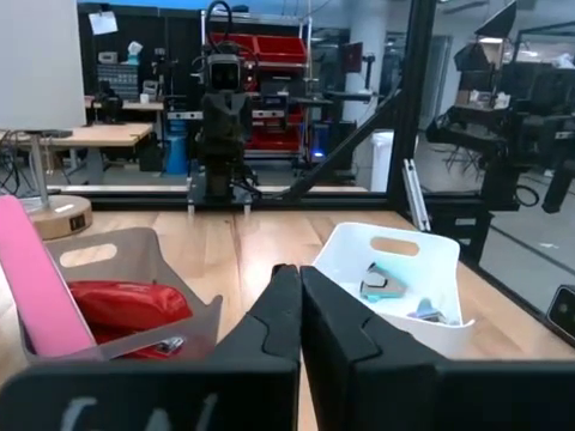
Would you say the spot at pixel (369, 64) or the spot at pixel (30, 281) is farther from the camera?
That's the spot at pixel (369, 64).
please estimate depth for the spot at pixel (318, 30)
Looks like 451.4 cm.
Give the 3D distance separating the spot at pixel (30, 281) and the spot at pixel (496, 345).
Close to 42.6 cm.
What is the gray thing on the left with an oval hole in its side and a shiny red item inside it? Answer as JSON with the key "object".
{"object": "bin"}
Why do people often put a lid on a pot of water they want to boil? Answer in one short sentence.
The lid traps heat so the water boils faster.
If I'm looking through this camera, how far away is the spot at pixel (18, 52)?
About 50.2 cm.
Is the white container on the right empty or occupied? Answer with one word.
Occupied
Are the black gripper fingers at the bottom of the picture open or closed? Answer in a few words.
They are closed
